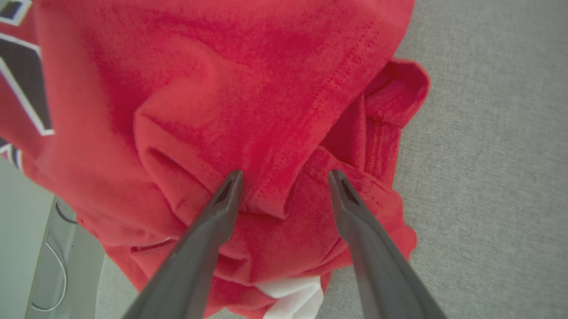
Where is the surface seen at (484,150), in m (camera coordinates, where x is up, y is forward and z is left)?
(0.009, 0.107, -0.102)

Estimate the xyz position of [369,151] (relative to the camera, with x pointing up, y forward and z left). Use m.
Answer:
(0.009, 0.117, -0.046)

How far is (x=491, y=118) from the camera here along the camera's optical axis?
10.7 cm

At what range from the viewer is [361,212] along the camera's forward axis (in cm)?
7.8

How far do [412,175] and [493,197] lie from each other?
40 millimetres

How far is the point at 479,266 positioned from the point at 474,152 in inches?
2.30

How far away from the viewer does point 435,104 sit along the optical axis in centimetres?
11.3

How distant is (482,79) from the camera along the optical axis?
0.109m

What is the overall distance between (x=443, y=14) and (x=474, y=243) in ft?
0.411

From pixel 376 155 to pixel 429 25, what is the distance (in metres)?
0.079

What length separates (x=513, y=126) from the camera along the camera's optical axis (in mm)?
105

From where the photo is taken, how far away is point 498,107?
10.7 centimetres

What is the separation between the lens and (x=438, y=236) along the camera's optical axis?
4.30 inches

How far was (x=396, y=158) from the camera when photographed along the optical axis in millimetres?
116

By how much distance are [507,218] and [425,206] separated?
40 millimetres

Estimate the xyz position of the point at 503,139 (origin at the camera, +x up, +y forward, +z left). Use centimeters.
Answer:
(1.4, 10.6, -11.2)

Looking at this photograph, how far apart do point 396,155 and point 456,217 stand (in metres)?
0.043

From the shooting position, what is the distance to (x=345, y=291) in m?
0.119
